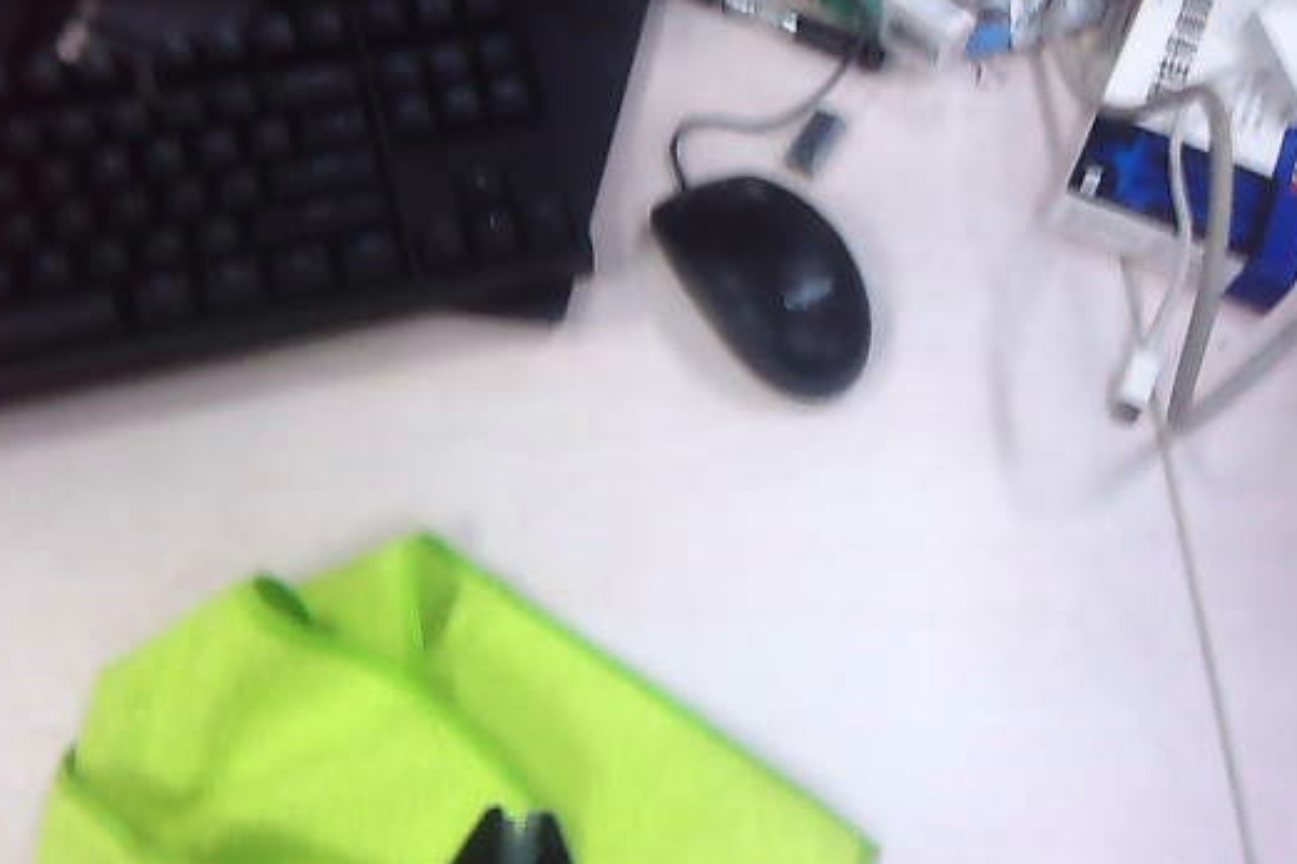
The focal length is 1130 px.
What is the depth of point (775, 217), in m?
0.44
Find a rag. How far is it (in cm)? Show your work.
Position in the image: (412, 773)
Endpoints: (68, 750), (748, 750)
Span in pixels = 748 - 68 = 680 px
Physical span ≈ 20.4 cm
Depth = focal length · physical span / span in pixels = 1130 · 20.4 / 680 = 33.9 cm
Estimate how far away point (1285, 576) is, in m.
0.41
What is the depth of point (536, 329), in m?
0.45
